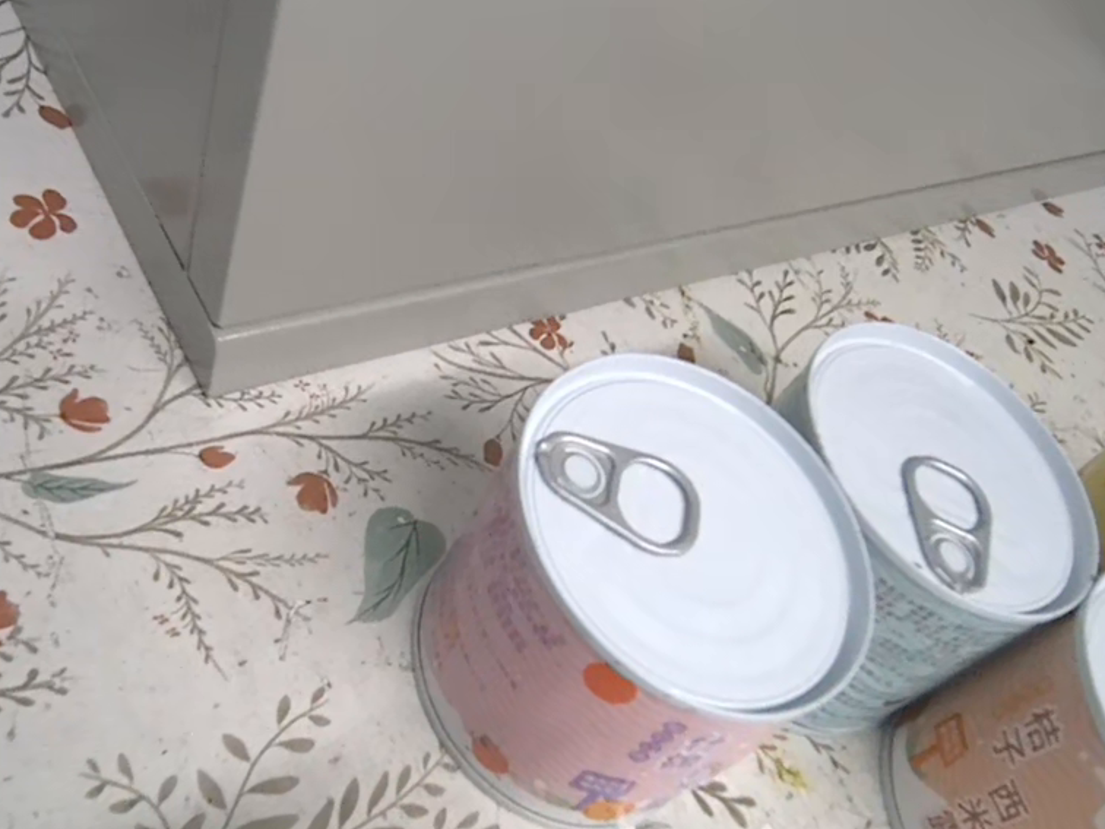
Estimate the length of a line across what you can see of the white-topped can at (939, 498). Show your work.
True span ≈ 8.0 cm
Endpoints: (930, 336), (950, 676)
Span in pixels = sqrt((950 - 930)^2 + (676 - 336)^2) = 341 px
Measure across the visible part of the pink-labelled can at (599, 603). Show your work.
True span ≈ 9.5 cm
Endpoints: (433, 721), (814, 453)
Span in pixels = sqrt((814 - 433)^2 + (721 - 453)^2) = 466 px
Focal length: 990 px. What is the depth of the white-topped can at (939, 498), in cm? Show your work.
Depth = focal length * true span / span in pixels = 990 * 8.0 / 341 = 23.2 cm
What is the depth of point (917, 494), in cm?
21.2
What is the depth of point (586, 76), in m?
0.22
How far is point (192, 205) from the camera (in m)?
0.22
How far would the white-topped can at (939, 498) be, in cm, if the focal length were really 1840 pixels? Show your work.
Depth = focal length * true span / span in pixels = 1840 * 8.0 / 341 = 43.2 cm
